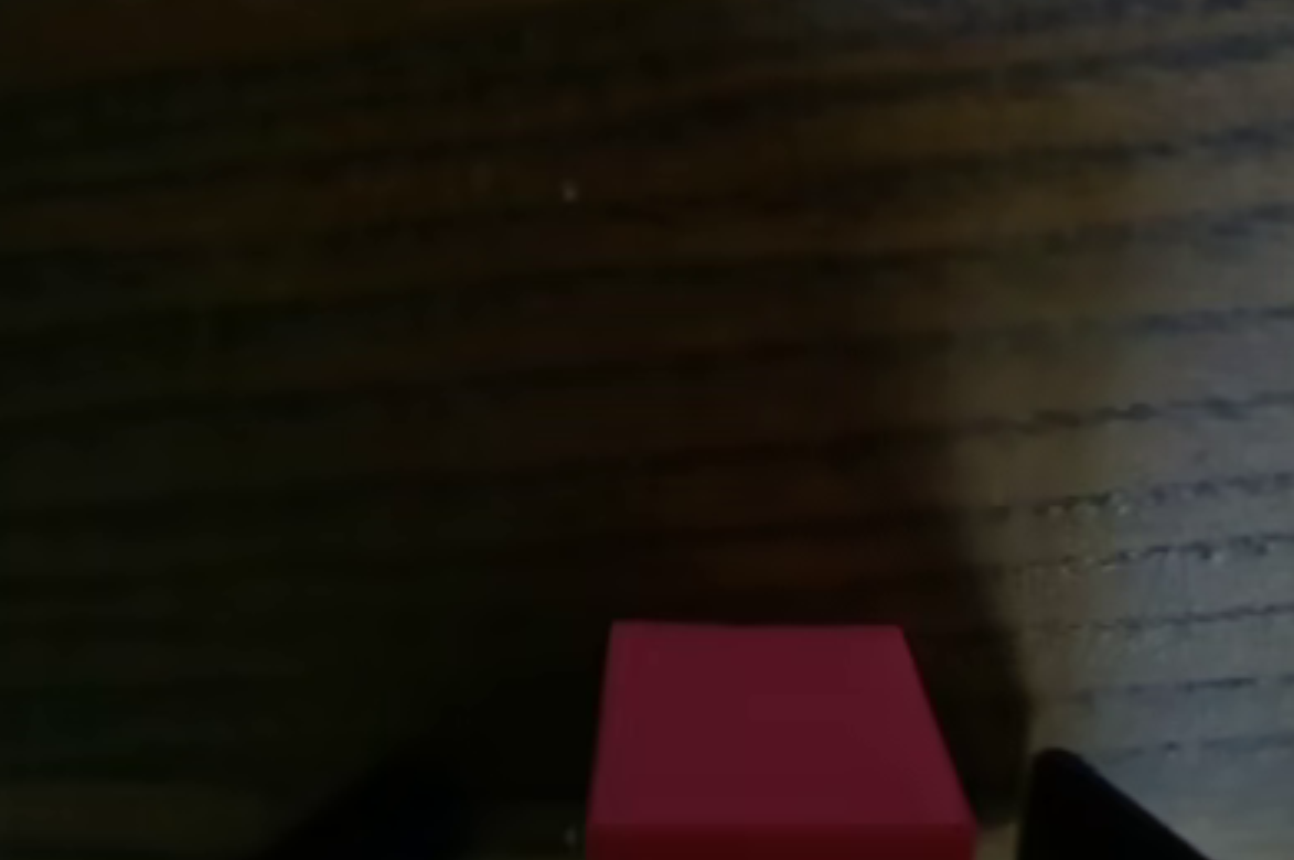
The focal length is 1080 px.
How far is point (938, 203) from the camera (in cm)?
8.4
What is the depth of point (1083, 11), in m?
0.080
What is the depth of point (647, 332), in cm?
8.6
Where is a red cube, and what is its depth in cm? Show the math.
Location: (779, 798)
Edge pixels: (590, 817), (971, 817)
Span in the image = 971 - 590 = 381 px
Physical span ~ 2.5 cm
Depth = focal length * physical span / span in the image = 1080 * 2.5 / 381 = 7.1 cm
